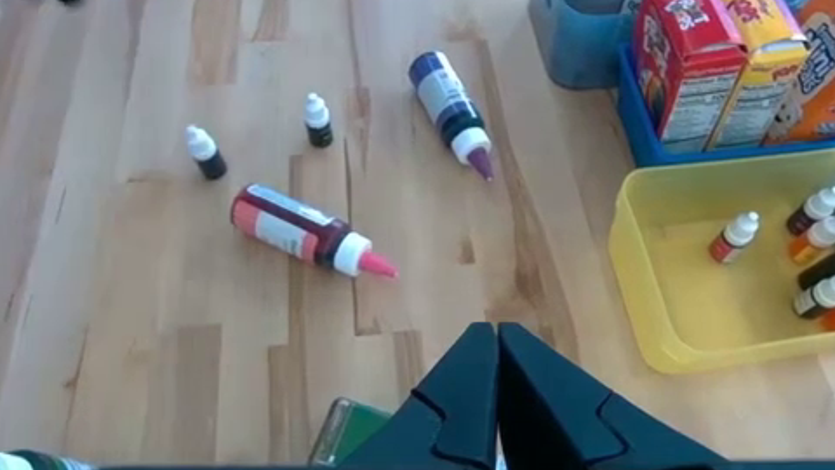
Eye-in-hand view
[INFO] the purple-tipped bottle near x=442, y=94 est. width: 33 mm
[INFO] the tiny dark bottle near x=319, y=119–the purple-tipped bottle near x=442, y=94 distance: 95 mm
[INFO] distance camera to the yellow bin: 387 mm
